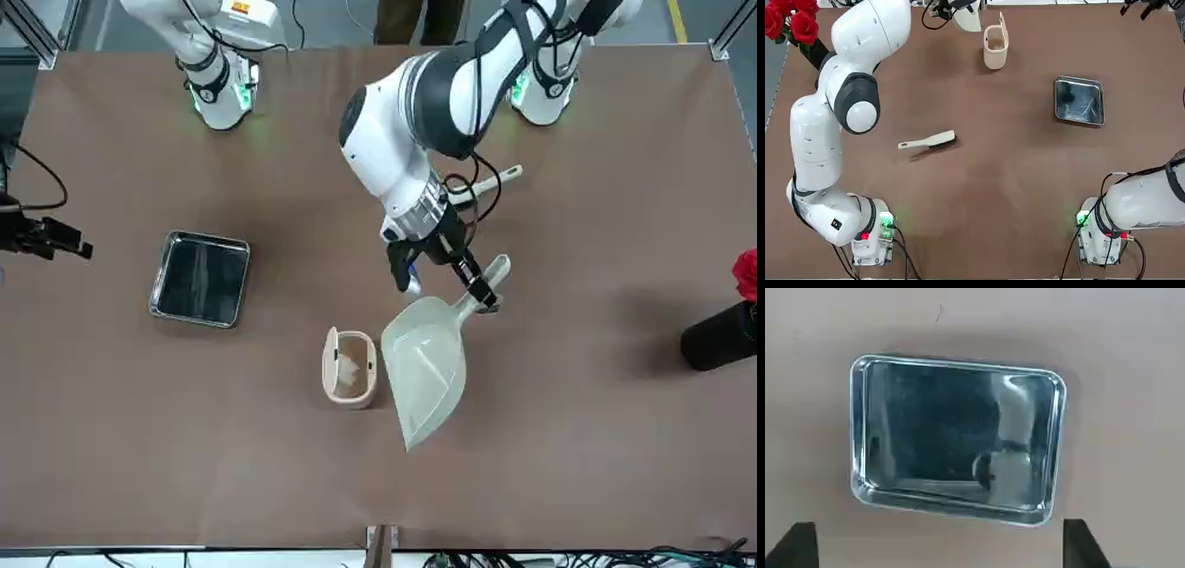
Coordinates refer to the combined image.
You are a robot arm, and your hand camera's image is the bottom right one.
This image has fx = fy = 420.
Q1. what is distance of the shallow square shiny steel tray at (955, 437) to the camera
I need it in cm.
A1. Looks like 53.6 cm.

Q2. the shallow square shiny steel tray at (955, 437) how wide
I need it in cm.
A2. Roughly 27.3 cm.

